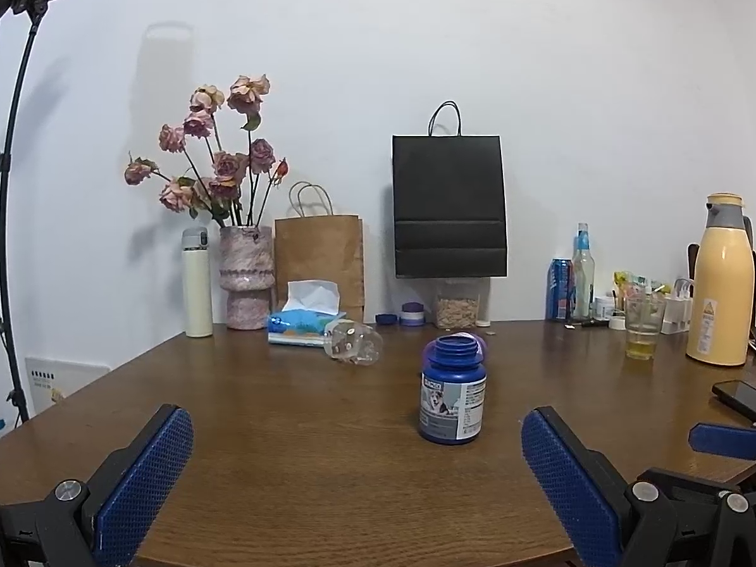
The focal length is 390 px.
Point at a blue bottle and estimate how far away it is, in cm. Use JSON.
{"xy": [453, 392], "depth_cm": 34.2}
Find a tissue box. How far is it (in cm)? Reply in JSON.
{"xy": [306, 319], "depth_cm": 73.0}
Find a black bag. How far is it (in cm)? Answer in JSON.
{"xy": [448, 205], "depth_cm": 82.0}
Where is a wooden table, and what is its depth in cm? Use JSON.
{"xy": [295, 461], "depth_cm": 32.6}
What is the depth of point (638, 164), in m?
0.921
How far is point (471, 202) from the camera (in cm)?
81.2
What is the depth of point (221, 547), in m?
0.205
